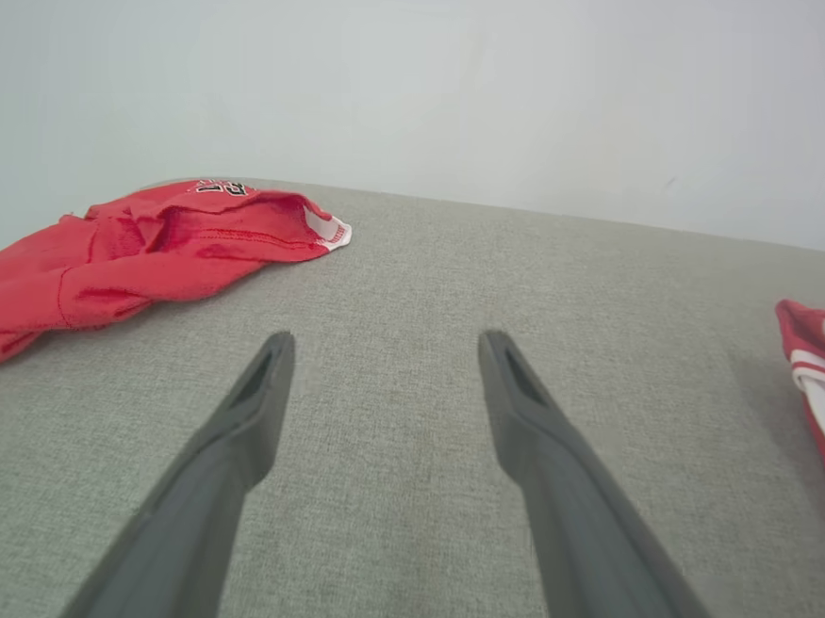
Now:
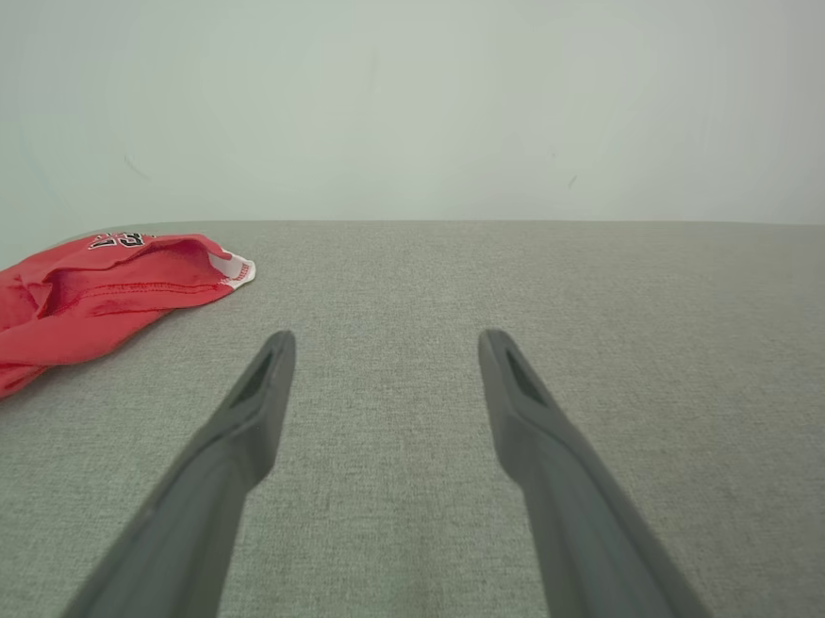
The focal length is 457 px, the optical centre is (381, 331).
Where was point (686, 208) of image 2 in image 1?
[786, 232]
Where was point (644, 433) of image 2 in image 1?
[756, 456]
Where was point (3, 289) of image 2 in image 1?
[112, 220]
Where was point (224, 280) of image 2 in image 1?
[320, 240]
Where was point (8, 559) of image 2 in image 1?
[111, 480]
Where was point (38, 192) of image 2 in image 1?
[130, 134]
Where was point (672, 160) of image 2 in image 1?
[780, 179]
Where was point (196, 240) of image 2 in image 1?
[298, 198]
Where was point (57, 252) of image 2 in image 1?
[162, 191]
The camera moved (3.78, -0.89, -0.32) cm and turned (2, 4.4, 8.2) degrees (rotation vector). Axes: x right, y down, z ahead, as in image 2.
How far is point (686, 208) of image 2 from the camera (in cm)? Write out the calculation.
Match in image 1: (786, 232)
Lens distortion: too large to triangulate
Estimated depth ≈ 63.3 cm
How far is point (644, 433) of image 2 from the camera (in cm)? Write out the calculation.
Match in image 1: (756, 456)
Lens distortion: too large to triangulate
Estimated depth ≈ 22.5 cm
